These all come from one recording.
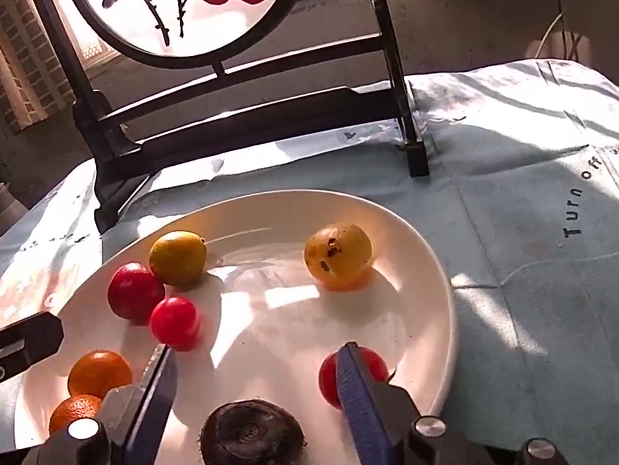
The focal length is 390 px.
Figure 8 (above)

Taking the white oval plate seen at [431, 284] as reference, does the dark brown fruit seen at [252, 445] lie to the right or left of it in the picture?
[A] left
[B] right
[A]
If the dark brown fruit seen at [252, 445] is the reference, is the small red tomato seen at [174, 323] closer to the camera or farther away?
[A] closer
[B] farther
[B]
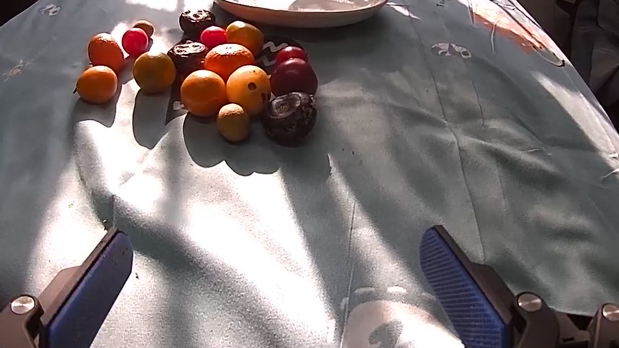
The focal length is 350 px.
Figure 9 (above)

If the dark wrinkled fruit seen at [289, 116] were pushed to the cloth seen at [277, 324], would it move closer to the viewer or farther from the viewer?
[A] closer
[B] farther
[A]
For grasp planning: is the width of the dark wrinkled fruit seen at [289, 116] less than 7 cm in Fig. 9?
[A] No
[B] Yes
[B]
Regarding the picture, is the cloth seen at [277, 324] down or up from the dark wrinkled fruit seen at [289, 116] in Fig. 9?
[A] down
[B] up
[A]
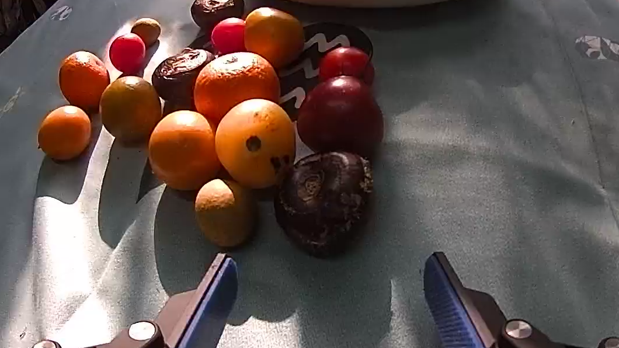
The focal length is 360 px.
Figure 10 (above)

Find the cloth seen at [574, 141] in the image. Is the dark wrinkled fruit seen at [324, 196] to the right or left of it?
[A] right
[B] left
[B]
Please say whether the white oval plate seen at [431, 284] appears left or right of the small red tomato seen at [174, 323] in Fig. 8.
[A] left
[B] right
[B]
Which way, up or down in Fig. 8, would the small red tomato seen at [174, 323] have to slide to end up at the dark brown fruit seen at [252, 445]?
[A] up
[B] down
[B]
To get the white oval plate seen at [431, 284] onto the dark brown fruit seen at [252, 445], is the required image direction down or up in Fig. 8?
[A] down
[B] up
[A]
